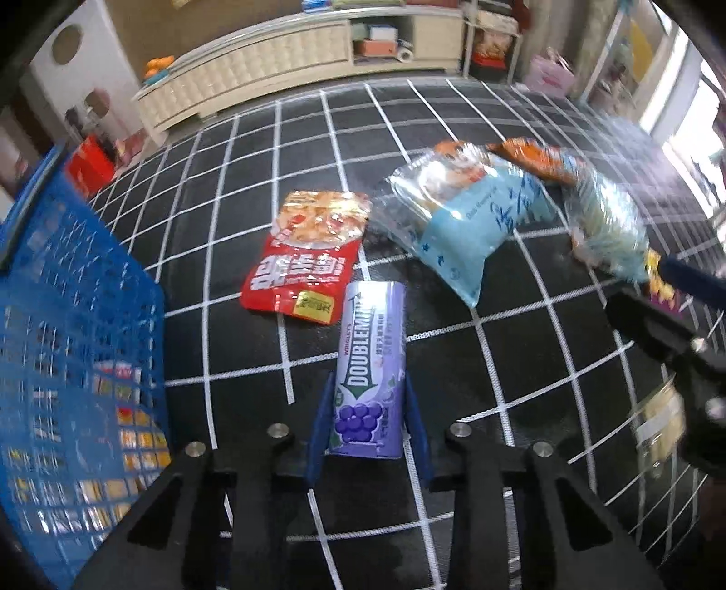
I'd like to know the width of the purple Doublemint gum box. Tell me briefly. -> Something like 2.6 cm.
Could you check which is nearer to the camera, the red snack pouch at (301, 277) or the purple Doublemint gum box? Answer in a sentence. -> I'd say the purple Doublemint gum box.
Distance, the purple Doublemint gum box at (371, 353) to the red snack pouch at (301, 277)? Answer in a sentence. -> That's roughly 5.7 cm.
